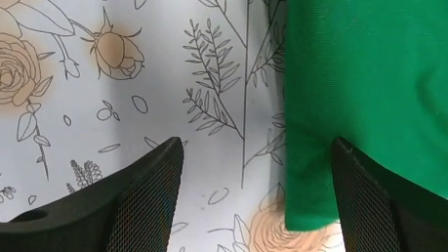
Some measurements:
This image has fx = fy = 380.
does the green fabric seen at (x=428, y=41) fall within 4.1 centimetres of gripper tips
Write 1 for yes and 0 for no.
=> 0
